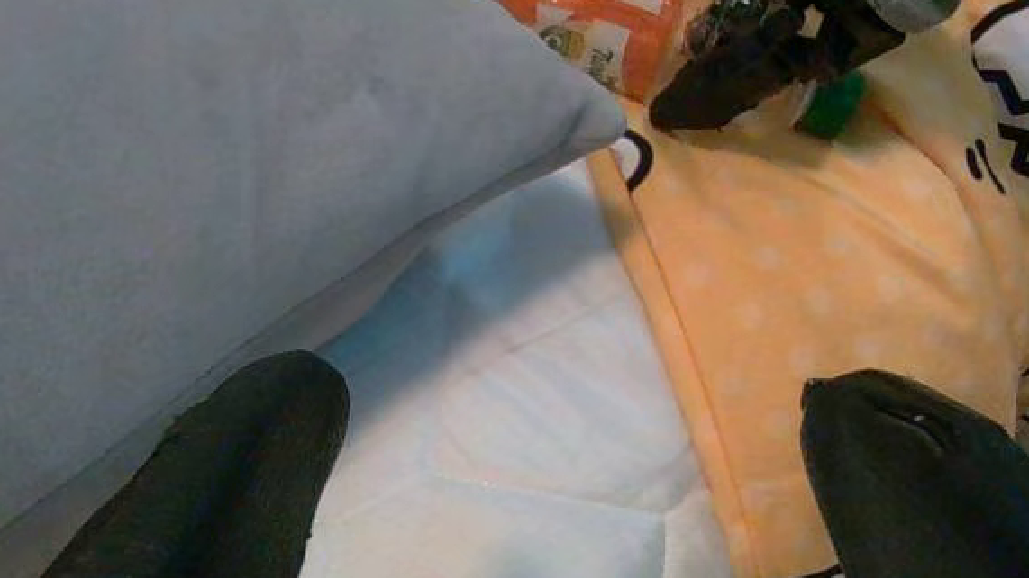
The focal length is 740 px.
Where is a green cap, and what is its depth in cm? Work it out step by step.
Position in the image: (833, 103)
Edge pixels: (813, 92), (854, 115)
Apparent span = √((854 - 813)² + (115 - 92)²) = 47 px
Physical span ≈ 2.1 cm
Depth = focal length × physical span / apparent span = 740 × 2.1 / 47 = 33.1 cm
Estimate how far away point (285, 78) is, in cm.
19.2
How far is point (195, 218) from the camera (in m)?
0.176
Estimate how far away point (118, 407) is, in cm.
17.3
